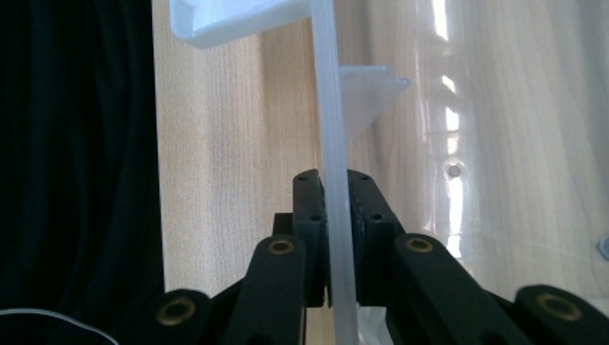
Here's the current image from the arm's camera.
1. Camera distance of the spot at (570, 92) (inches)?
6.6 inches
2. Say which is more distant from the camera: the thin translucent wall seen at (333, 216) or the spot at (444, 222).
The spot at (444, 222)
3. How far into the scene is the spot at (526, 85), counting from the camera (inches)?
6.6 inches
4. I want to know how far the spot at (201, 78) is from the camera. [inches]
6.7 inches
